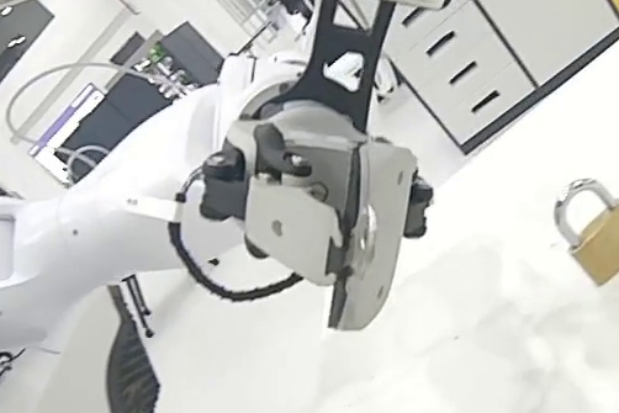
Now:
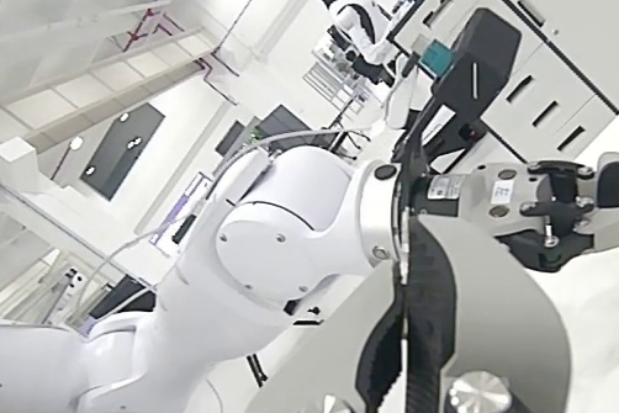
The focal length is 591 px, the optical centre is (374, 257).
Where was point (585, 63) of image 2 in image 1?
[508, 28]
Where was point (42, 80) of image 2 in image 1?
out of view
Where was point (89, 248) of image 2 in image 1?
out of view
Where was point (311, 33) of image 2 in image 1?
out of view
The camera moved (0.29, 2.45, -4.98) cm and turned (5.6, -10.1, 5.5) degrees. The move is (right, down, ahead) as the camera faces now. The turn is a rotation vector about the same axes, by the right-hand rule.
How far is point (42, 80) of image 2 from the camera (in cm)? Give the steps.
In image 1: out of view, so can't triangulate
Depth by eye ≈ 561.3 cm
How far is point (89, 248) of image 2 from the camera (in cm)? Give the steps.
In image 1: out of view, so can't triangulate
Depth by eye ≈ 471.9 cm
